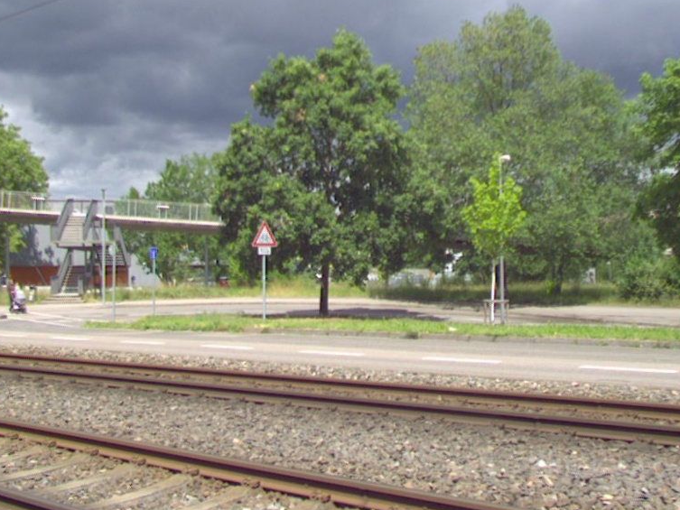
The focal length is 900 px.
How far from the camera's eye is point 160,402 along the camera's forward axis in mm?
9955

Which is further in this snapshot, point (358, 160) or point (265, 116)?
point (265, 116)

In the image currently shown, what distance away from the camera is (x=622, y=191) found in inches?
1841

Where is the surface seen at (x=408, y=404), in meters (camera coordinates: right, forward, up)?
(0.66, 8.67, -1.40)

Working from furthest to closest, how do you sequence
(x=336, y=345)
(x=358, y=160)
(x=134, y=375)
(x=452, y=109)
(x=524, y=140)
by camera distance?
(x=452, y=109) > (x=524, y=140) > (x=358, y=160) > (x=336, y=345) > (x=134, y=375)

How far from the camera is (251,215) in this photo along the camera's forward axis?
1372 inches

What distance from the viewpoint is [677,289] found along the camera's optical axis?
43465mm

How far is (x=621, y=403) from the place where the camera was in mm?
8938

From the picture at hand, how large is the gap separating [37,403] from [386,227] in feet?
96.9

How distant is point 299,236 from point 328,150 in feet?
27.0

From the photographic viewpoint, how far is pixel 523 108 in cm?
4330

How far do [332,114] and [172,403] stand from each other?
27.3 meters

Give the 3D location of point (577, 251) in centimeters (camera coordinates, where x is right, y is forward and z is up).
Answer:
(1125, 4298, 16)

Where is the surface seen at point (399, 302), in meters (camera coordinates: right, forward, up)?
(3.27, 49.64, -2.57)

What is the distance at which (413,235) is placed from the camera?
3920 cm

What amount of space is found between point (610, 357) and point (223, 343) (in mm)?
9332

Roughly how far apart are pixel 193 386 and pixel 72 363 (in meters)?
4.81

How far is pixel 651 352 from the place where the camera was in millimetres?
16889

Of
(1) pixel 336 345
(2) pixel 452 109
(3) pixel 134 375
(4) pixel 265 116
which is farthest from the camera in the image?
(2) pixel 452 109

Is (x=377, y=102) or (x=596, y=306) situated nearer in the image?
(x=377, y=102)

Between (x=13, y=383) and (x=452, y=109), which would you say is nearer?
(x=13, y=383)

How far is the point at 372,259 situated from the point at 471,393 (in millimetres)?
26550

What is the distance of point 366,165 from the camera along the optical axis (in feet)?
118
